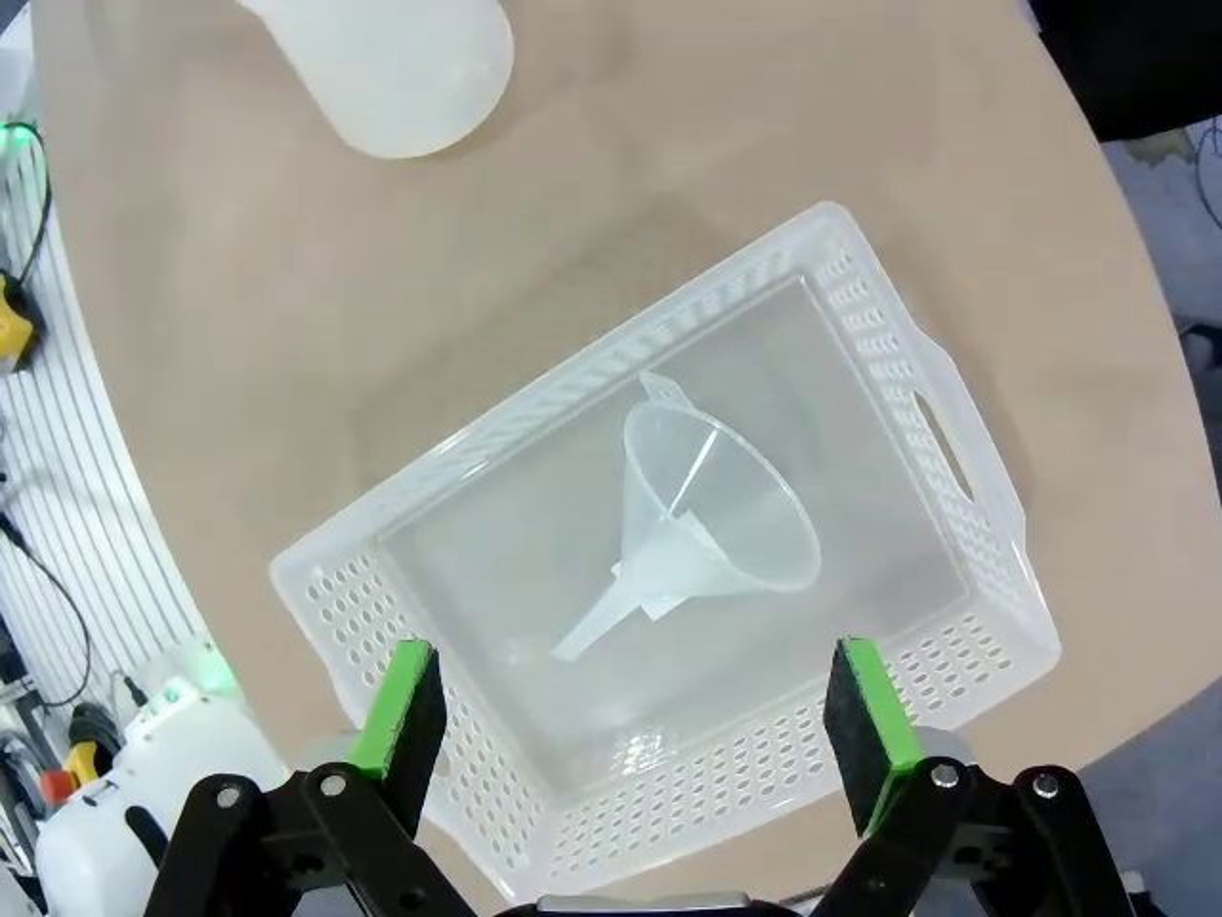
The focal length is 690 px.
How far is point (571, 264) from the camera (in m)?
0.323
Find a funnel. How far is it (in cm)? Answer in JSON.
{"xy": [715, 520], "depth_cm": 33.4}
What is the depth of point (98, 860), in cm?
33.9
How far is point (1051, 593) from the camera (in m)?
0.317
